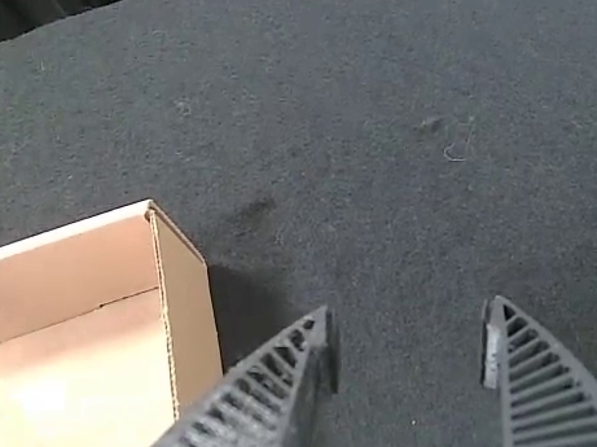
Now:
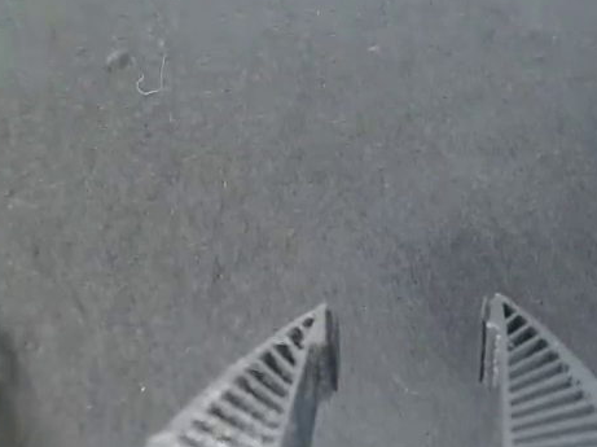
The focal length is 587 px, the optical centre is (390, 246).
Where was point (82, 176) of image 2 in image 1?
[386, 219]
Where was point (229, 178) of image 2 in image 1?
[517, 252]
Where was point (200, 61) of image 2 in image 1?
[503, 141]
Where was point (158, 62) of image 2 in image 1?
[465, 135]
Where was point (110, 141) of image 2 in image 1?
[414, 195]
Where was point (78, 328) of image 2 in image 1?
[365, 351]
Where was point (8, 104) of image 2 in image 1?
[332, 143]
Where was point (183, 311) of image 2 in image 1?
[459, 362]
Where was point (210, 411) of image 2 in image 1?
on the gripper
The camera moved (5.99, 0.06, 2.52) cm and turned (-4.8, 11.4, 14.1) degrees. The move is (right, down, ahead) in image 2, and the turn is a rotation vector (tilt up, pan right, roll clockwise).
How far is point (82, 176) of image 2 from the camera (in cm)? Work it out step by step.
Same point in image 1: (386, 219)
Lens distortion: small
With the camera's turn undone = (386, 219) rotated by (4.8, -11.4, -14.1) degrees = (255, 185)
Disparity in x = 255 - 82 = 173 px
Pixels from centre = 255 - 390 = -135 px
Depth = (focal length × move right - pixels from centre × move ahead) / disparity = (587 × 5.99 - (-135) × 2.52) / 173 = (3516.13 - (-340.2)) / 173 = 3856.33 / 173 = 22.3 cm
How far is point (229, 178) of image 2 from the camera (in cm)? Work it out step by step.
Same point in image 1: (517, 252)
Lens distortion: small
With the camera's turn undone = (517, 252) rotated by (4.8, -11.4, -14.1) degrees = (391, 187)
Disparity in x = 391 - 229 = 162 px
Pixels from centre = 391 - 390 = 1 px
Depth = (focal length × move right - pixels from centre × move ahead) / disparity = (587 × 5.99 - 1 × 2.52) / 162 = (3516.13 - 2.52) / 162 = 3513.61 / 162 = 21.7 cm
